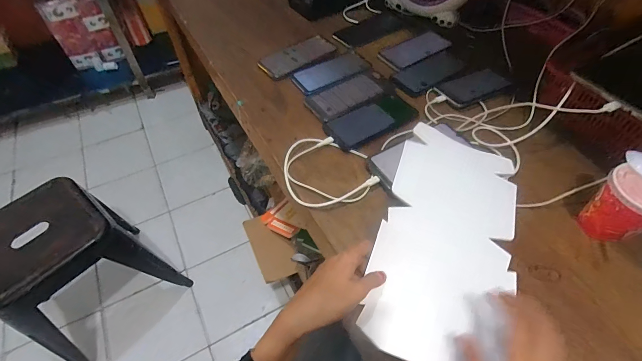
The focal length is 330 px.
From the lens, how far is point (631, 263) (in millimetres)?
410

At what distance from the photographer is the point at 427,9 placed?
0.742 meters

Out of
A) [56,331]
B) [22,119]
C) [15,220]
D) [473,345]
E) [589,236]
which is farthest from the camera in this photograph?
[22,119]

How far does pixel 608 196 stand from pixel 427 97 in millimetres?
308

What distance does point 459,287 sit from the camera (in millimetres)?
391

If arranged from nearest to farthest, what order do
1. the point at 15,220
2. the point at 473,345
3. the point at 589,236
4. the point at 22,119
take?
the point at 473,345, the point at 589,236, the point at 15,220, the point at 22,119

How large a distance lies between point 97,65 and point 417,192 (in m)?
1.750

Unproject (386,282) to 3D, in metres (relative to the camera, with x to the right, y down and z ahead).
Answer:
(0.078, 0.123, 0.390)

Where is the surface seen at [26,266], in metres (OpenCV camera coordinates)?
(-0.703, 0.206, 0.777)

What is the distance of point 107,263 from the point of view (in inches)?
47.43

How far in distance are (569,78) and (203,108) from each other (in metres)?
1.327

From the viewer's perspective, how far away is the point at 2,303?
29.04 inches

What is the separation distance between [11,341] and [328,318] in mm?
1314

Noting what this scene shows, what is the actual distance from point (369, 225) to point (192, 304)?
0.924 metres

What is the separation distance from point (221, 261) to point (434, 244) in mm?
980

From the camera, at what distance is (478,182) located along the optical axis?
18.92 inches

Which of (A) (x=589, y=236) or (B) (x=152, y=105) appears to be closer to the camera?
(A) (x=589, y=236)

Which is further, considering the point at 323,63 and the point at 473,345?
the point at 323,63

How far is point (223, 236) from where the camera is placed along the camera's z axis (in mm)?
1362

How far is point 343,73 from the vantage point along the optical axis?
65.4 cm

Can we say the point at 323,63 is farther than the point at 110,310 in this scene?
No

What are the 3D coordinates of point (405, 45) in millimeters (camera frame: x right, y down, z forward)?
(182, -291, 703)

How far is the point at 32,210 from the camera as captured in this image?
2.764ft
